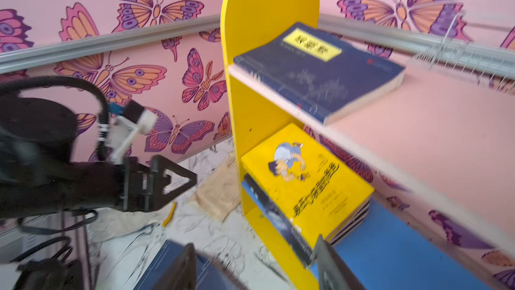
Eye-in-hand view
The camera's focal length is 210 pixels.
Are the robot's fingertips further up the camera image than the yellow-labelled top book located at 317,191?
No.
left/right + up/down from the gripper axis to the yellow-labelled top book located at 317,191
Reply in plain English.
You'd move 4.4 inches right and 6.2 inches down.
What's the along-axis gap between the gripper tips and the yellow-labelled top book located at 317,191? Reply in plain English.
I'd say 8.7 inches.
